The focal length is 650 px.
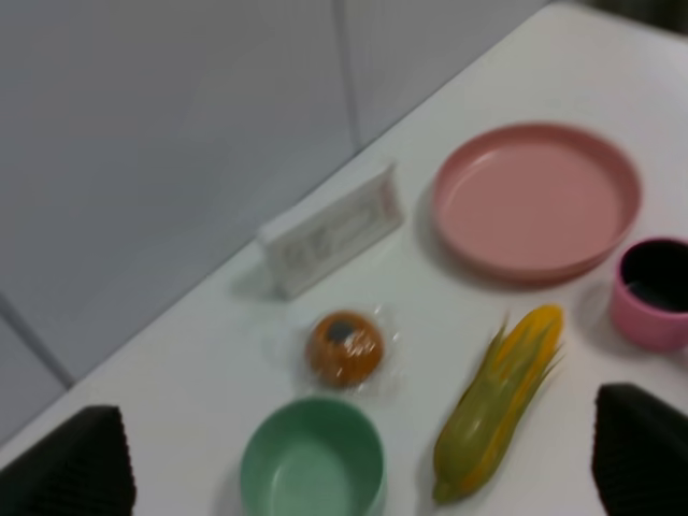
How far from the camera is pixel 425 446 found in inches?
21.68

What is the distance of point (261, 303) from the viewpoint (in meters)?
0.674

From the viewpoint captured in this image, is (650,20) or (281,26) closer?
(281,26)

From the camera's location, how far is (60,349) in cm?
62.5

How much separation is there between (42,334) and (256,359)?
0.195 meters

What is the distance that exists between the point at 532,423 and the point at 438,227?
22.9 centimetres

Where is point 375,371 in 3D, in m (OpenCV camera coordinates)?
(0.030, 0.109, 0.607)

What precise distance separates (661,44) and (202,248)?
688 mm

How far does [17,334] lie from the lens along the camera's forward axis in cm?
58.4

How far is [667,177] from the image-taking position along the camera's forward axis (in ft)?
2.396

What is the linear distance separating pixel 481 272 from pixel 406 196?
0.146 m

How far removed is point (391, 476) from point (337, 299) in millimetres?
196

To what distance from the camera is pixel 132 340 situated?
2.191 feet

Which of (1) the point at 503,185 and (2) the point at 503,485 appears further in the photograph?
(1) the point at 503,185

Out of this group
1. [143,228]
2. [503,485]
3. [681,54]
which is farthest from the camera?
[681,54]

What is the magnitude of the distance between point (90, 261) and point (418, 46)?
0.477 m

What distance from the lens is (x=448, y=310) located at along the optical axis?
64.6 centimetres

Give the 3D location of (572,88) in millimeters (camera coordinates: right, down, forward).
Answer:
(302, -217, 868)

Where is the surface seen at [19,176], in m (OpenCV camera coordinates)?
(-0.256, -0.061, 0.523)

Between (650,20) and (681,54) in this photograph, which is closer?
(681,54)

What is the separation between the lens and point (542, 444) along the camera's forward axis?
1.767ft

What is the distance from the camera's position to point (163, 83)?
0.579 metres

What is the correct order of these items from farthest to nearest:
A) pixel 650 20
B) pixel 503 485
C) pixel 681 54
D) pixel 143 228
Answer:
pixel 650 20 → pixel 681 54 → pixel 143 228 → pixel 503 485
